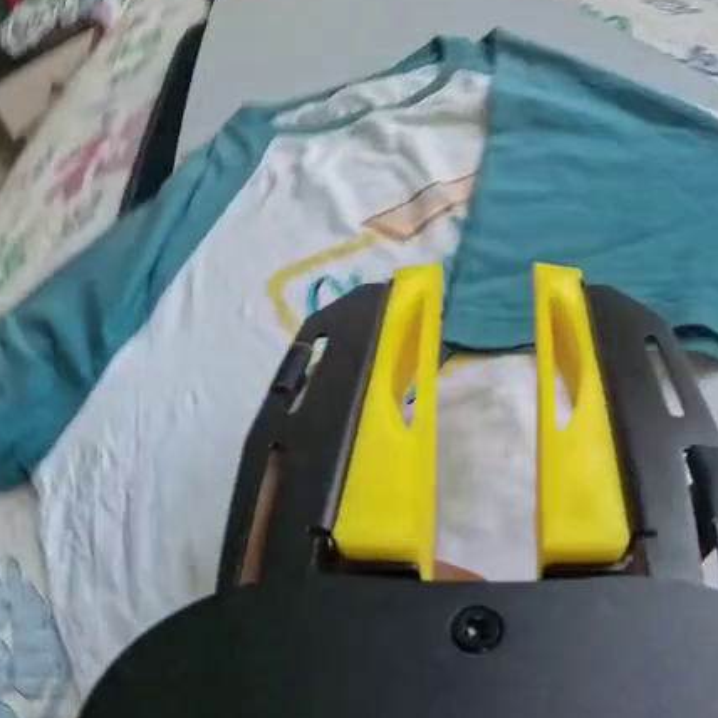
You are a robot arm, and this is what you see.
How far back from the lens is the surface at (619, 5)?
Roughly 43.3 cm
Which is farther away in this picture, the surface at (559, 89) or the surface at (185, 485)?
The surface at (559, 89)
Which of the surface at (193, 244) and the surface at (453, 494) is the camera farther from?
The surface at (193, 244)
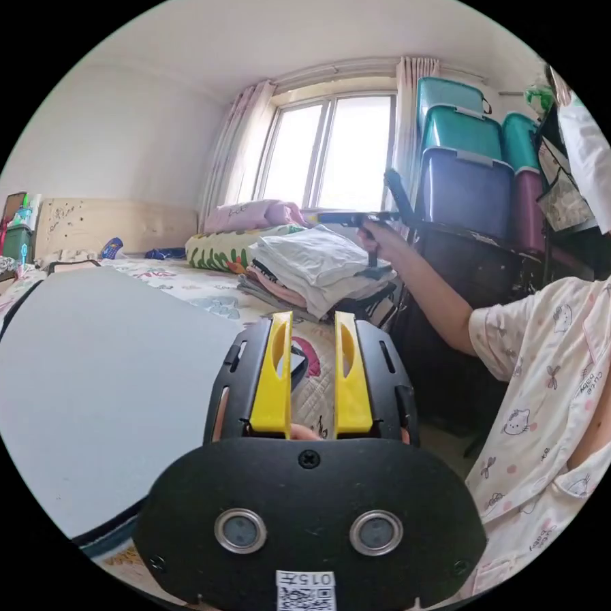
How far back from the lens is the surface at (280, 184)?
Roughly 212.2 cm
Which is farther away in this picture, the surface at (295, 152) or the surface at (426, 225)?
The surface at (295, 152)
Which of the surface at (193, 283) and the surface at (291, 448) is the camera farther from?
The surface at (193, 283)
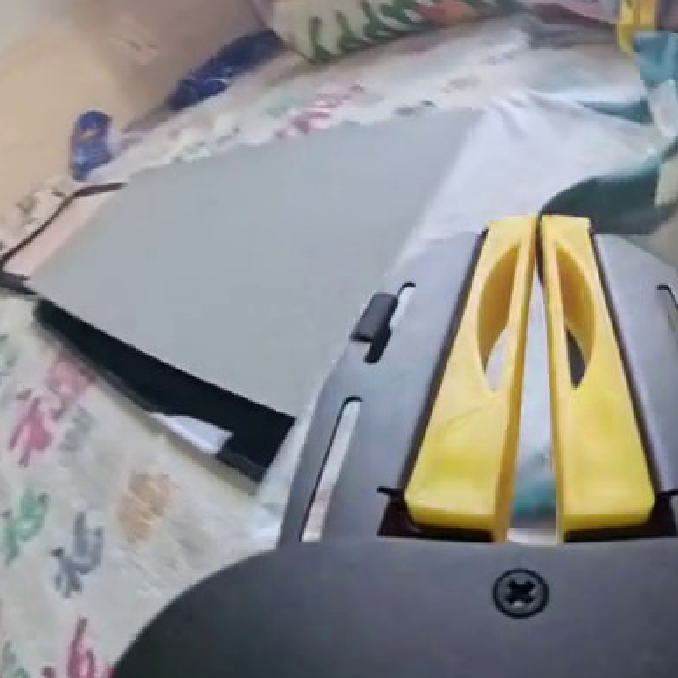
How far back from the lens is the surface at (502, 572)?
Roughly 5.5 cm
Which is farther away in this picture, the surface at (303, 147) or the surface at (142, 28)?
The surface at (142, 28)
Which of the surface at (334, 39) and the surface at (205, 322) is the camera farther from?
The surface at (334, 39)
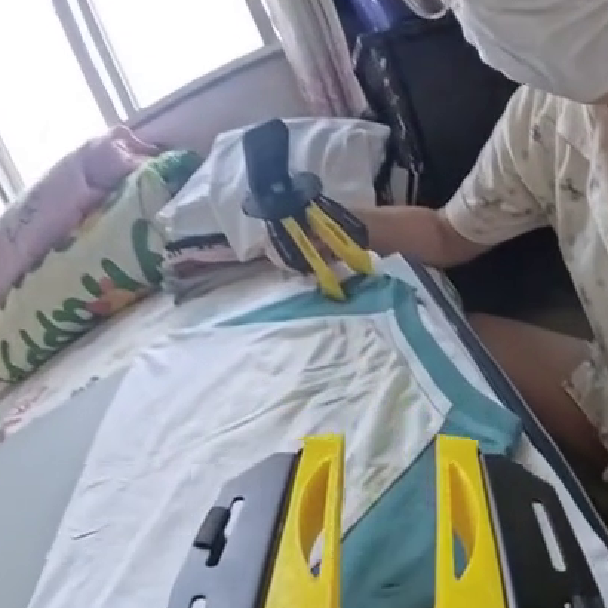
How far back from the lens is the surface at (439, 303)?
Roughly 41.4 cm
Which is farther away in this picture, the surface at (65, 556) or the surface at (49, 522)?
The surface at (49, 522)
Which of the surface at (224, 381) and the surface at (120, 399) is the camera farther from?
The surface at (120, 399)
